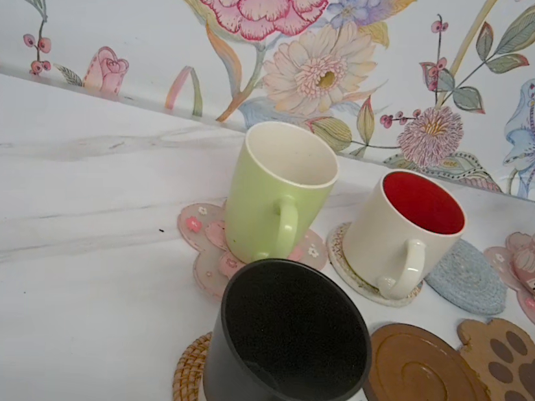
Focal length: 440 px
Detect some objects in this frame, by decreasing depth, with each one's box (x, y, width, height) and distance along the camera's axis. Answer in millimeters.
- pink flower coaster: [178, 203, 149, 96]; 433 mm
- green mug: [225, 122, 114, 140]; 390 mm
- white mug with red interior: [342, 170, 124, 130]; 366 mm

